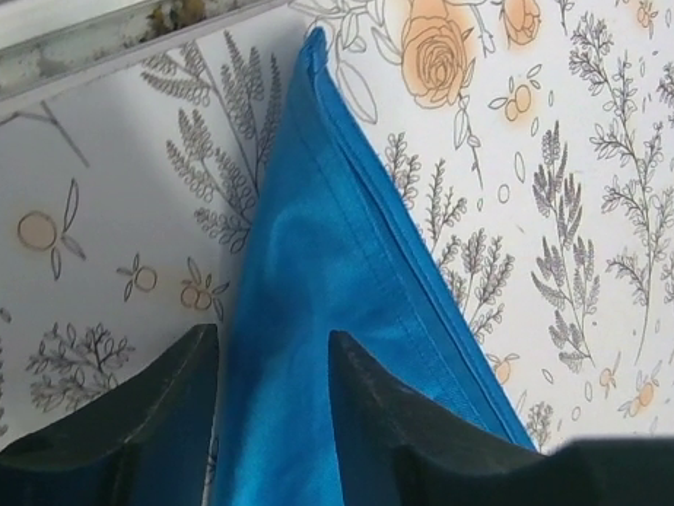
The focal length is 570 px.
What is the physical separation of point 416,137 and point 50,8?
10.5 centimetres

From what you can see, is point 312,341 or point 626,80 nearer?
point 312,341

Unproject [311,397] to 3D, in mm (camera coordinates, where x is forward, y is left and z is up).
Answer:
(169, 8, -43)

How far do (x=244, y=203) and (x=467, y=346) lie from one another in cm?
9.9

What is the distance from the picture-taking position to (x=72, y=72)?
12.1 centimetres

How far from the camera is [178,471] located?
8.8 centimetres

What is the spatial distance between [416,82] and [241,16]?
58mm

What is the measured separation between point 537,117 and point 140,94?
0.139 metres

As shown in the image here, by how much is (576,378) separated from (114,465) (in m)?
0.232

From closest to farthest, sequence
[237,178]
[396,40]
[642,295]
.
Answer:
[237,178] → [396,40] → [642,295]

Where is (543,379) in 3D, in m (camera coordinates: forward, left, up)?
(0.239, -0.083, -0.052)

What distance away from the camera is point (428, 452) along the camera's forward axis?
0.073 metres

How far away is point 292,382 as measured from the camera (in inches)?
6.42

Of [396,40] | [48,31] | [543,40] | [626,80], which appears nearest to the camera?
[48,31]

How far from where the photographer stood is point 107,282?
131 mm

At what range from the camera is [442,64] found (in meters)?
0.178

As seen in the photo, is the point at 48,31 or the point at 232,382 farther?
the point at 232,382

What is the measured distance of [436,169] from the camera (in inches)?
7.27

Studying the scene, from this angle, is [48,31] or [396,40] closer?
[48,31]

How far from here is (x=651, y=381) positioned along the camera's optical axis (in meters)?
0.292

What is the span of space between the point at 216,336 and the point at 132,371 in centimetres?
2.4

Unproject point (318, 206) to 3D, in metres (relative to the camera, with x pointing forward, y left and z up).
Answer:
(0.151, 0.005, 0.012)

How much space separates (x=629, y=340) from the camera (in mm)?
273
